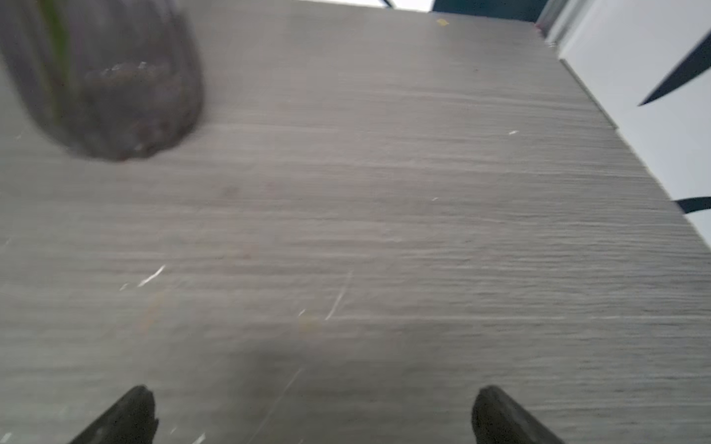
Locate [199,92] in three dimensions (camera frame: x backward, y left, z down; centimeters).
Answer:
(-20.8, 10.4, -8.1)

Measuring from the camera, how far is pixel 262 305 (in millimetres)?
158

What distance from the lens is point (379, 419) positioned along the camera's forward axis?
142 millimetres

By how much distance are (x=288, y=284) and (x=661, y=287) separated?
0.714ft

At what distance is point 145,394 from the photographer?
7.8 cm

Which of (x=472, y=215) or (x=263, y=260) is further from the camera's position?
(x=472, y=215)

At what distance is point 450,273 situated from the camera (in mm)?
191

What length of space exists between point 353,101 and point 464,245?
0.452ft

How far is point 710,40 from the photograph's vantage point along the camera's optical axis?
0.308 m

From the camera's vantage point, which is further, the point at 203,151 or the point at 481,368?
the point at 203,151

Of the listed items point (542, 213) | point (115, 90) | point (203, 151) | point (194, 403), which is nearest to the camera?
point (194, 403)

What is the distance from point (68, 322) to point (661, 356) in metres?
0.287

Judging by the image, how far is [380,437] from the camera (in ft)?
0.454

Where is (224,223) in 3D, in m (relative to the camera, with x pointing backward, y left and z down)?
(-0.178, 0.074, 0.001)

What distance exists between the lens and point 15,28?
5.03 inches

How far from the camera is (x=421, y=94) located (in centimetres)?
29.1

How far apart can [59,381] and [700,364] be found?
0.984 ft

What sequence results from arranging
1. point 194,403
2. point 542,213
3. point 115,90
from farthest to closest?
point 542,213 → point 115,90 → point 194,403

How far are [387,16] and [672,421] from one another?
368mm

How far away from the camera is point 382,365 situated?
154mm

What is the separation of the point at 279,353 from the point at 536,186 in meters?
0.205

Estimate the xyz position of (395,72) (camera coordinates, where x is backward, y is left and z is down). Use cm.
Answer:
(-30.5, -3.4, -12.8)

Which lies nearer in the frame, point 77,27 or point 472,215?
point 77,27
